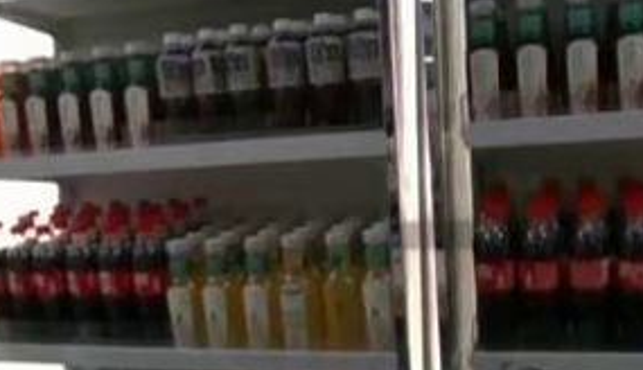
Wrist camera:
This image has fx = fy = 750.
Distance, the spot at (179, 355) to the spot at (116, 262) in centimetres? 21
How far off is the spot at (511, 183) from whoever took this picture in centimetres? 142
I'm checking: the spot at (129, 5) further than 300 centimetres from the camera? no
distance from camera to the spot at (278, 208) in centimetres? 161
What distance separates the spot at (129, 5) from the spot at (571, 172) in centimetres? 97
Distance of the spot at (571, 172) from the lens in centimetres? 139
Please tell me the depth of the spot at (179, 355) as seen from the camera. Answer in centimetres. 129
